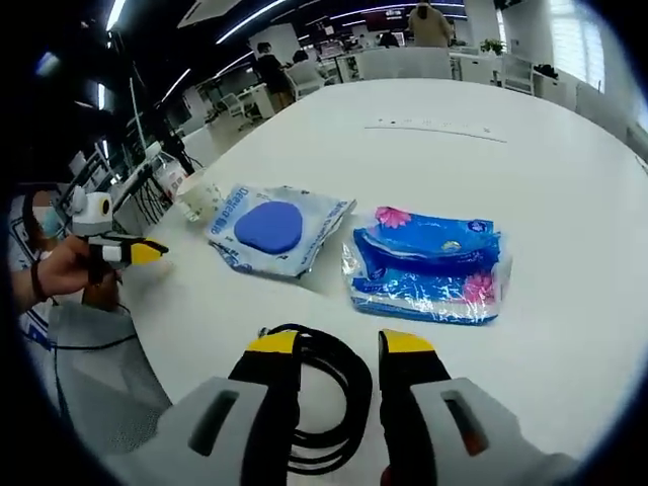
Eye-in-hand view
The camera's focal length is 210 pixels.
deeper object, the point at (252, 296) vs the point at (358, 331): The point at (252, 296)
distance from camera to the point at (205, 139): 1.6 meters
more distant of the point at (312, 53) / the point at (314, 359): The point at (312, 53)
viewer distance to the point at (173, 108): 3.1 meters
the point at (338, 68) depth (from camera): 2.7 meters
